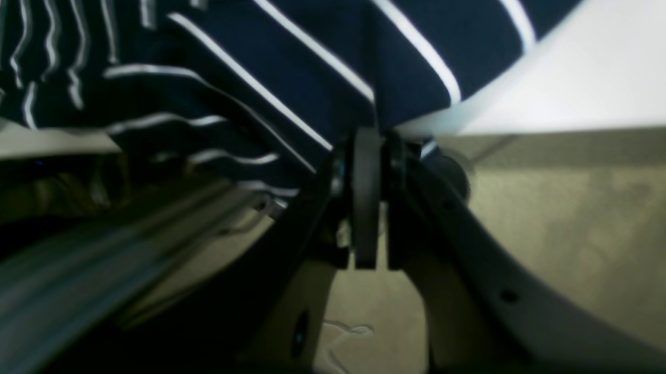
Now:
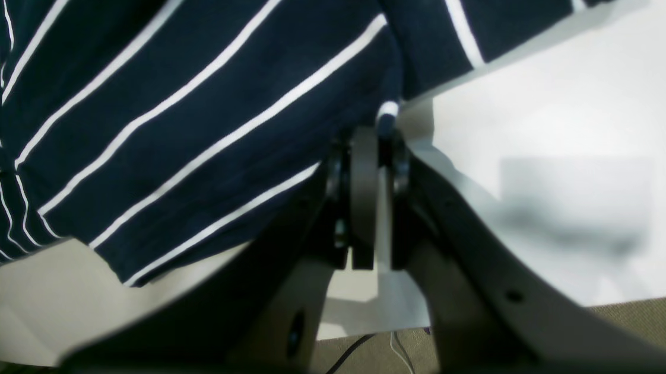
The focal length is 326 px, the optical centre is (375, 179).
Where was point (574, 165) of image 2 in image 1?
[621, 25]
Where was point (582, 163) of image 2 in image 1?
[627, 26]
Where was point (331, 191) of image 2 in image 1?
on the gripper
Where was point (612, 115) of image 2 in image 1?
out of view
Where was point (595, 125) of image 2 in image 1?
out of view
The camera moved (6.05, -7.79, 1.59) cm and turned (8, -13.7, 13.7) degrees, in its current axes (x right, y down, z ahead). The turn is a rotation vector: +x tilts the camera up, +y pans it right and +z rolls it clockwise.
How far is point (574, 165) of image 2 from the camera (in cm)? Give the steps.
Match in image 1: (621, 25)
Lens distortion: small
Without the rotation = (621, 25) rotated by (-8, 13.7, -13.7) degrees = (695, -20)
Shift in y = -20 - 165 = -185 px
Pixels from centre = -20 - 179 = -199 px
Depth = (focal length * move down - pixels from centre * move ahead) / shift = (326 * (-7.79) - (-199) * 1.59) / (-185) = (-2539.54 - (-316.41)) / (-185) = -2223.13 / (-185) = 12.0 cm
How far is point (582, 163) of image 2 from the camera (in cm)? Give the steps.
Match in image 1: (627, 26)
Lens distortion: small
Without the rotation = (627, 26) rotated by (-8, 13.7, -13.7) degrees = (703, -22)
Shift in y = -22 - 163 = -185 px
Pixels from centre = -22 - 179 = -201 px
Depth = (focal length * move down - pixels from centre * move ahead) / shift = (326 * (-7.79) - (-201) * 1.59) / (-185) = (-2539.54 - (-319.59)) / (-185) = -2219.95 / (-185) = 12.0 cm
